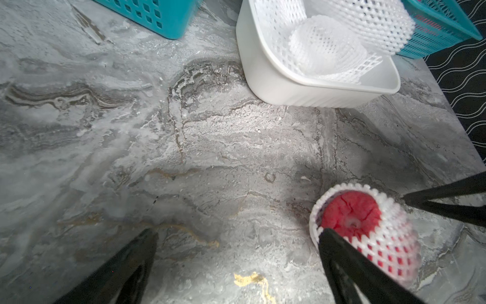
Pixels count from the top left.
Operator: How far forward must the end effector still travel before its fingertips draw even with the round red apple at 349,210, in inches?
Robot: 1.8 inches.
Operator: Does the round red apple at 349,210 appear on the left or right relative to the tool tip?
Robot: Right.
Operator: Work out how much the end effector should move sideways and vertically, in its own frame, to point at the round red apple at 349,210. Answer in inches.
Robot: 3.8 inches to the right, then 1.1 inches down.
